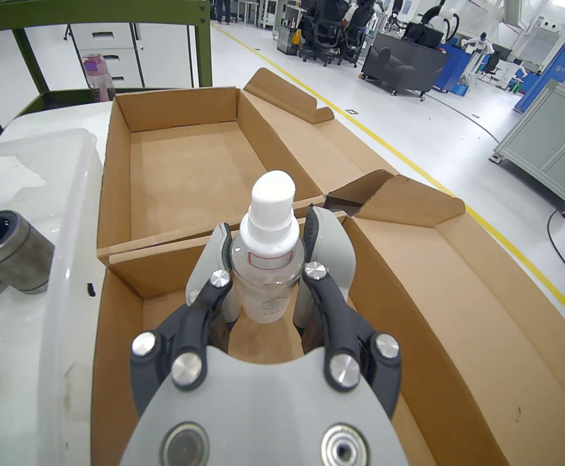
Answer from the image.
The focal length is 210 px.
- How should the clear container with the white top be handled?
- Grip it gently around its sides and keep it upright so it doesn't get squashed or spill.
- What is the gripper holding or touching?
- It has a clear bottle with a white cap between its fingers.
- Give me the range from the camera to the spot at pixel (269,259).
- Roughly 93 mm.
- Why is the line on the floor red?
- The line on the floor is actually yellow, not red.
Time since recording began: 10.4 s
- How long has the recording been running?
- 10.4 seconds
